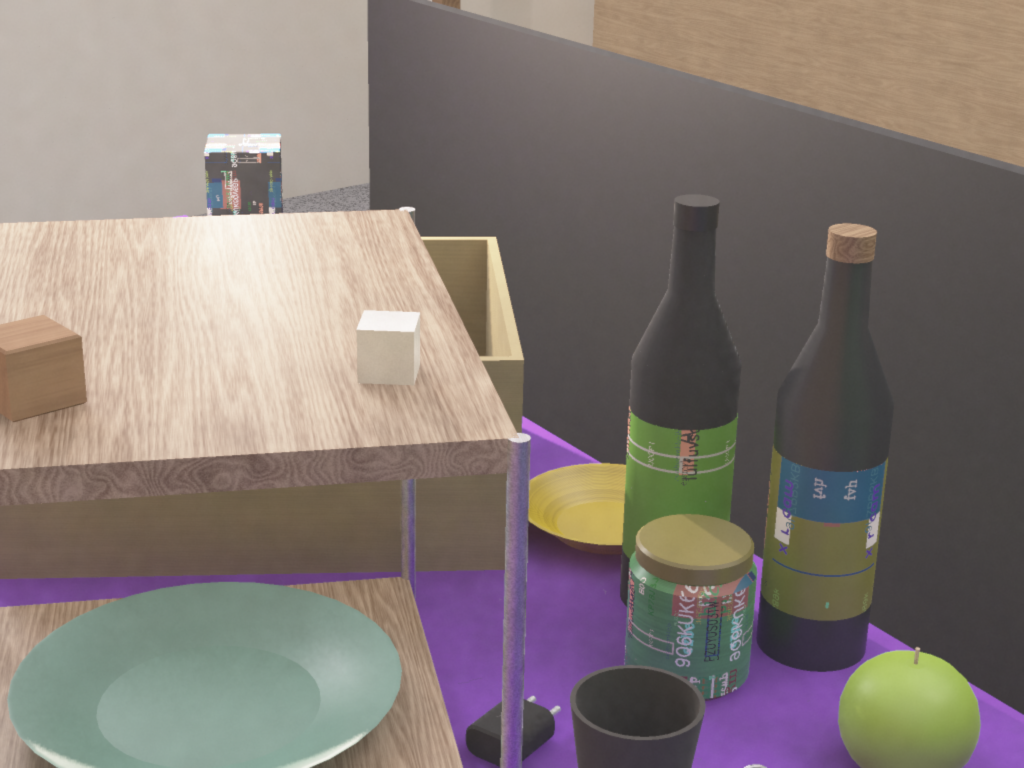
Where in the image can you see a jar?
(692,601)

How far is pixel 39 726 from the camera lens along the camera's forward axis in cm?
98.8

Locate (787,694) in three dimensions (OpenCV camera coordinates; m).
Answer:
(0.183, 0.206, 1.104)

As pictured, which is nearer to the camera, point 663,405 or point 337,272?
point 337,272

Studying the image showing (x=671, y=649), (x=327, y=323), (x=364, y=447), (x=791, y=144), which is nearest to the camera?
(x=364, y=447)

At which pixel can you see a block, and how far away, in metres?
(388, 347), 0.810 metres

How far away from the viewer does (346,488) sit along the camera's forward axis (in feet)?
4.002

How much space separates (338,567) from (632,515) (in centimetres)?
22.9

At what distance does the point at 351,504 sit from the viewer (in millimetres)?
1225

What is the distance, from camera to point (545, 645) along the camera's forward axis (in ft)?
3.789

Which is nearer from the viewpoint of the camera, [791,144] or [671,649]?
[671,649]

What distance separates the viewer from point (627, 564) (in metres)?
1.196

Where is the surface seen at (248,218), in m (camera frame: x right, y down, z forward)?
(-0.171, -0.107, 1.076)

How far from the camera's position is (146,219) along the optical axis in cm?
106.9

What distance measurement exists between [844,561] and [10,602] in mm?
590

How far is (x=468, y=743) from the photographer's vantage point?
1.029 metres

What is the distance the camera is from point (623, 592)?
47.62 inches

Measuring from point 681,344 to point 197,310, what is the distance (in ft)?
1.163

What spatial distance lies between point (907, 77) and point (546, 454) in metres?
3.468
